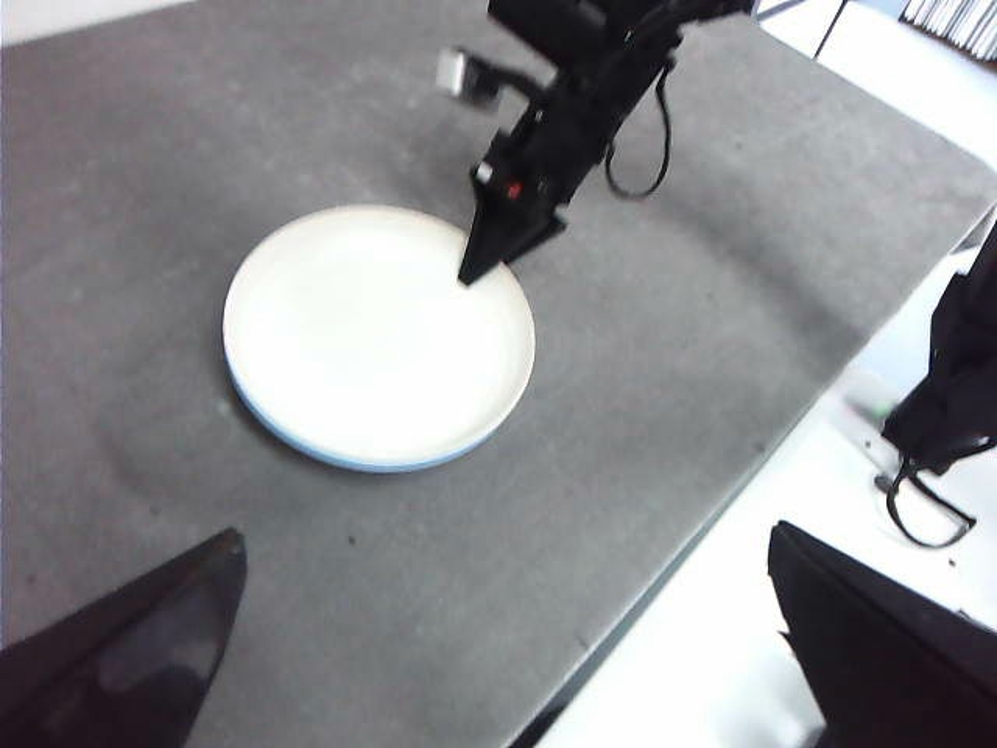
Query: Check the distance from my fingertips to the stacked plates at column 373, row 335. Use cm. Roughly is fine. Number only.
Result: 41
